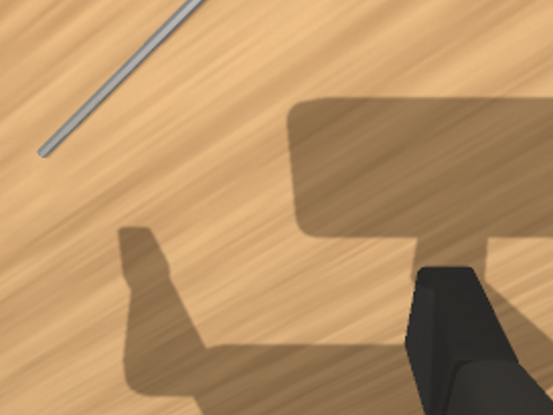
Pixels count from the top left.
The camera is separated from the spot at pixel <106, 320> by 8.1 inches.
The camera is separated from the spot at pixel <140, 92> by 6.5 inches.
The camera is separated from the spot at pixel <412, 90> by 6.6 inches.
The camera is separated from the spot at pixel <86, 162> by 6.9 inches.
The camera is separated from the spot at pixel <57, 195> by 7.1 inches.
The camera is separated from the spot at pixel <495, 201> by 7.4 inches.
